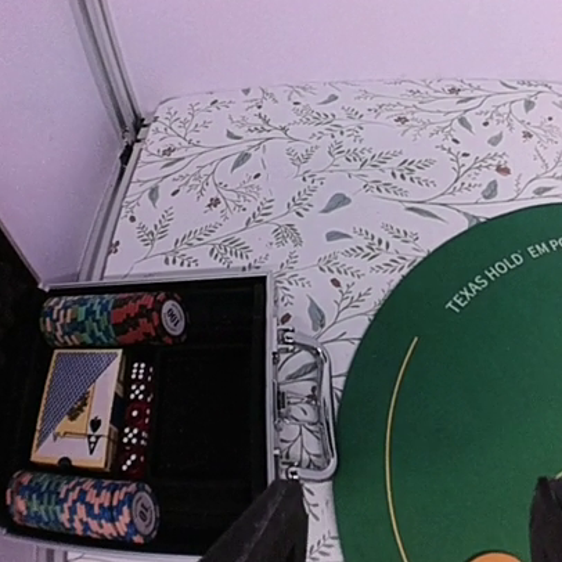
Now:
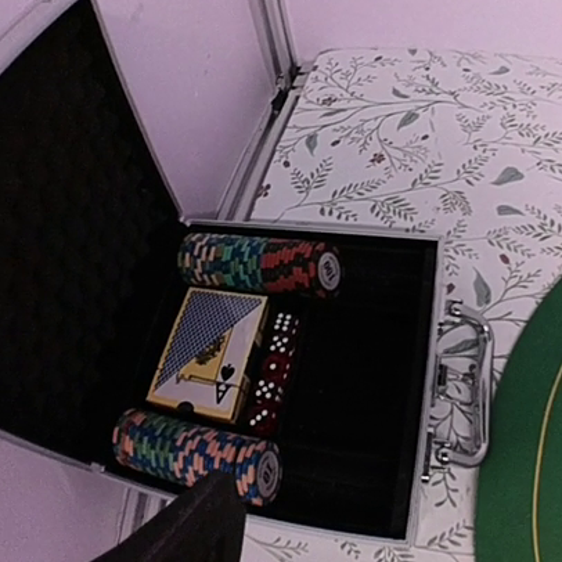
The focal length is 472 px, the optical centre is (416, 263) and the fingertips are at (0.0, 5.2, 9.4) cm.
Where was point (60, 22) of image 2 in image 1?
out of view
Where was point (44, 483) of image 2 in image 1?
out of view
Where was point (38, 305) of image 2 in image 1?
out of view
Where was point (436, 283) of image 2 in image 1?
[267, 315]
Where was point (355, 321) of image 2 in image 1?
[202, 361]
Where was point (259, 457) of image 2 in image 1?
[132, 498]
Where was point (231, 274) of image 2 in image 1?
[88, 333]
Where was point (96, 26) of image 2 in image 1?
out of view
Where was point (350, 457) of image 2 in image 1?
[214, 487]
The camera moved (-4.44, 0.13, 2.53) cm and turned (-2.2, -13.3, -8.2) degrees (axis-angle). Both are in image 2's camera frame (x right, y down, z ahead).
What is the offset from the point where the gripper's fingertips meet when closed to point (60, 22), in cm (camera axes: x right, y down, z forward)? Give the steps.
Same point in image 1: out of view, so can't triangulate
Depth by eye ≈ 16.3 cm
Right of the camera ≈ -17.3 cm
Down from the camera ≈ -11.7 cm
Offset = (right, down, depth) − fingertips = (-17.3, -11.7, 16.3) − (0.0, 5.2, 9.4) = (-17.3, -16.9, 6.9) cm
Would the fingertips close on that exact spot? no
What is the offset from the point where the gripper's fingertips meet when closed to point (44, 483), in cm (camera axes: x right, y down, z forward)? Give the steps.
Same point in image 1: out of view, so can't triangulate
Depth by eye ≈ 20.4 cm
Right of the camera ≈ -22.7 cm
Down from the camera ≈ 13.5 cm
Offset = (right, down, depth) − fingertips = (-22.7, 13.5, 20.4) − (0.0, 5.2, 9.4) = (-22.7, 8.3, 11.0) cm
Would the fingertips close on that exact spot? no
